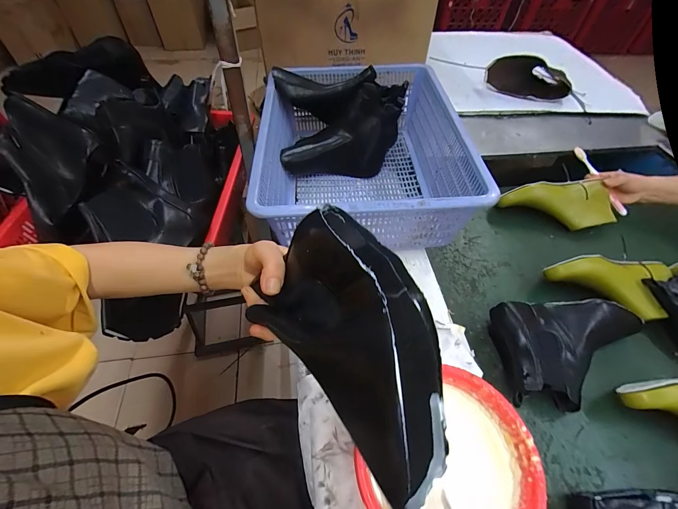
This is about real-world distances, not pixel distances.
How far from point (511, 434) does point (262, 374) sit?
3.315 feet

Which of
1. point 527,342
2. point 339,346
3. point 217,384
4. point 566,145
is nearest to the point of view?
point 339,346

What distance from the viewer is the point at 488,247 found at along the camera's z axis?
0.657 m

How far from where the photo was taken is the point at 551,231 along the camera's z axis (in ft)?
2.308

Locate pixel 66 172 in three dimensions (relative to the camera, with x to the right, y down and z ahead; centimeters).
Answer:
(-43.7, -13.1, 49.7)

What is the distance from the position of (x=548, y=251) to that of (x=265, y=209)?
0.602m

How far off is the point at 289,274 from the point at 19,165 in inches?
21.07

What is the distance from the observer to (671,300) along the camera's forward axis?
52.5cm

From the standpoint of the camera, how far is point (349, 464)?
1.262 ft

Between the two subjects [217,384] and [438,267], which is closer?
[438,267]

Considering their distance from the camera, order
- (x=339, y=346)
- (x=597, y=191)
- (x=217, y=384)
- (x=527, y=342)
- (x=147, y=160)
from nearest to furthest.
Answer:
(x=339, y=346) < (x=527, y=342) < (x=147, y=160) < (x=597, y=191) < (x=217, y=384)

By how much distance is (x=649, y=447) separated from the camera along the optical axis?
44.0 centimetres

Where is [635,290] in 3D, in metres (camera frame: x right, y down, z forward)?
(0.512, 0.062, 0.536)

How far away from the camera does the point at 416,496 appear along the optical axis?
0.238 metres

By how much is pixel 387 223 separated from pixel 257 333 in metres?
0.285

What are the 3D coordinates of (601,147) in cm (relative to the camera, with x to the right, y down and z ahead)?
(73.0, -29.7, 86.5)

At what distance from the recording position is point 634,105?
0.959 m

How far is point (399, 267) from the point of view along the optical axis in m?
0.274

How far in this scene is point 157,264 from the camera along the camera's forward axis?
37.0cm

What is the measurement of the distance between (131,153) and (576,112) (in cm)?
115.9

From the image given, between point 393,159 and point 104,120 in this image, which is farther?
point 393,159

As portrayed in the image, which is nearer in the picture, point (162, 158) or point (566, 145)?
point (162, 158)

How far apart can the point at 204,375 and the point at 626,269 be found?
50.09 inches
